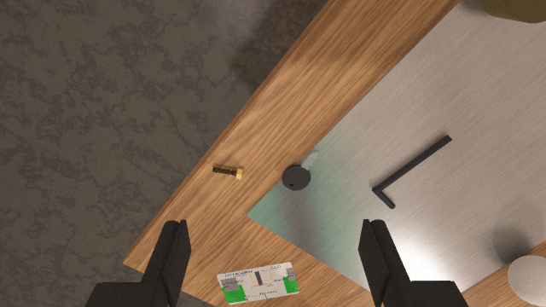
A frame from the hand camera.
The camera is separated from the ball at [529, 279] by 33 cm.
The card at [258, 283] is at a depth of 37 cm.
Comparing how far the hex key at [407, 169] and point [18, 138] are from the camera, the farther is point [18, 138].
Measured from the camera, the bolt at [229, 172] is 29 cm away.
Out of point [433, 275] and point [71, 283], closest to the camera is point [433, 275].
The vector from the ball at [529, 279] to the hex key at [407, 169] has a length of 18 cm.
